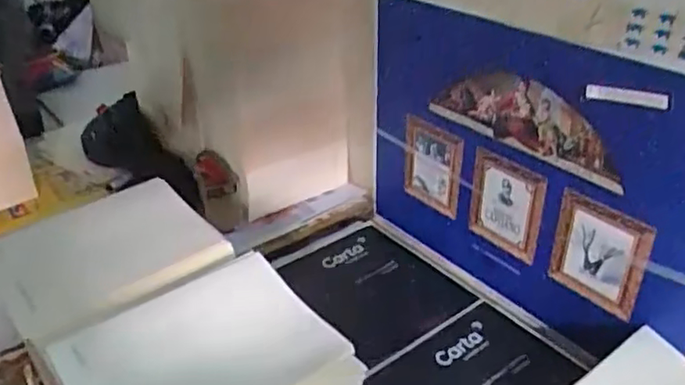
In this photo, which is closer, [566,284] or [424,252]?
[566,284]

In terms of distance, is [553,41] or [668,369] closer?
[668,369]

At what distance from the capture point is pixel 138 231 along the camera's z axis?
0.723 meters

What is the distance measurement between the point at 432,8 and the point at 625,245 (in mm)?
498

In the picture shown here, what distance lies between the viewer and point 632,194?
794 millimetres

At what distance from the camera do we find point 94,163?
1339 mm

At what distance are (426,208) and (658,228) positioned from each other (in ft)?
1.474

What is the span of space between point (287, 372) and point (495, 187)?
1.778 ft

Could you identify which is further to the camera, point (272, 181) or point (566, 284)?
point (272, 181)

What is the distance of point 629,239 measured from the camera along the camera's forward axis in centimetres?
81.1

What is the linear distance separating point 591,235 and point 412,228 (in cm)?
38.5

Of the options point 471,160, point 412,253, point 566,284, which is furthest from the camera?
point 412,253

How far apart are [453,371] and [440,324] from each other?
0.096 m

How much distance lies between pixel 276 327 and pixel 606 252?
501 mm

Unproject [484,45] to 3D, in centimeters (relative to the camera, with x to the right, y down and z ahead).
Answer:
(22.1, -22.8, 95.8)

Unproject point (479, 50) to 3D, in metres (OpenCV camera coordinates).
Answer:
(0.215, -0.223, 0.967)

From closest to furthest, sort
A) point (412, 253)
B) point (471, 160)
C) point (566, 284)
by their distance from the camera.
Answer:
point (566, 284), point (471, 160), point (412, 253)

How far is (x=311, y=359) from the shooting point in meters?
0.555

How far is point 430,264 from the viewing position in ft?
3.602

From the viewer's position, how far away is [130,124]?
51.27 inches

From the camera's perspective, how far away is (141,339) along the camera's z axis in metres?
0.564

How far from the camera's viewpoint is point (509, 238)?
0.983 meters

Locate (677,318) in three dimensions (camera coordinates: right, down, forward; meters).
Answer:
(0.430, 0.161, 0.790)
